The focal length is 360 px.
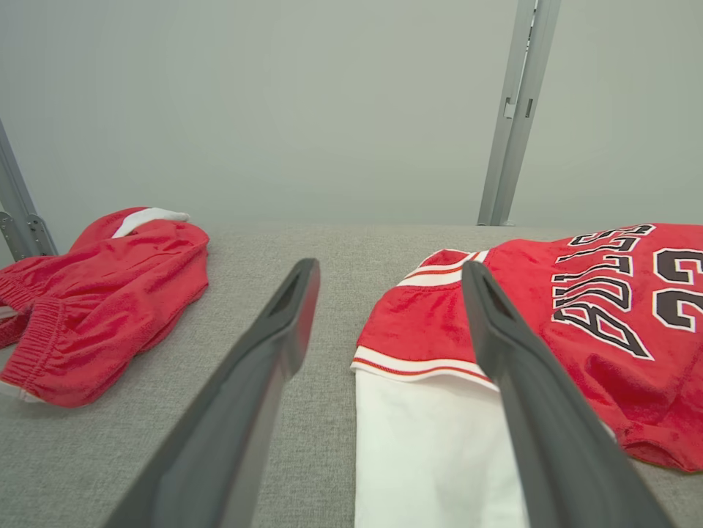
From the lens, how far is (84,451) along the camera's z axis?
210 mm

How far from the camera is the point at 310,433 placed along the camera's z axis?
21.5cm

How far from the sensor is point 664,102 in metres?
0.636

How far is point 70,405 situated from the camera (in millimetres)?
222

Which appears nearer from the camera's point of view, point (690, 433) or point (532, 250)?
point (690, 433)

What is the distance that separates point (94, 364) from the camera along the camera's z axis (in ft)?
0.751

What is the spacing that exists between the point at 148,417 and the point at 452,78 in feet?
2.205

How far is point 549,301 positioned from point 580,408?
0.228 m

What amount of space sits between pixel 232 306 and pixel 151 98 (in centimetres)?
56.0

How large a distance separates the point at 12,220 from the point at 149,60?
486mm

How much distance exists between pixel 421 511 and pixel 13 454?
231 mm

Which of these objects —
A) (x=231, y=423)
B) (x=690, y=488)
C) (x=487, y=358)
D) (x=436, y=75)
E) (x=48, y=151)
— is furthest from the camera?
(x=48, y=151)

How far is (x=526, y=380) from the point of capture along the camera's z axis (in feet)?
0.228

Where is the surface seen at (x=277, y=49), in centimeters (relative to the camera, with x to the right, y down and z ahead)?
(-12.8, -37.7, 61.7)

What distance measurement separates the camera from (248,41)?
0.612 metres

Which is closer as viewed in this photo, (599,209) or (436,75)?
(436,75)

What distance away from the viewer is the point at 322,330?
0.937 feet

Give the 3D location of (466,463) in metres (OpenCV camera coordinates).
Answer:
(0.065, 0.111, 0.197)

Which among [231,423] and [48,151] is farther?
[48,151]

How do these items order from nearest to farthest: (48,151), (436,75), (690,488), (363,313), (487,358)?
(487,358)
(690,488)
(363,313)
(436,75)
(48,151)

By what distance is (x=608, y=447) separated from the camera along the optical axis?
56 millimetres

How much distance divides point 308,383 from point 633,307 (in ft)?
0.760

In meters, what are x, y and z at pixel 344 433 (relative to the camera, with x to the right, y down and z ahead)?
(-0.004, 0.100, 0.215)
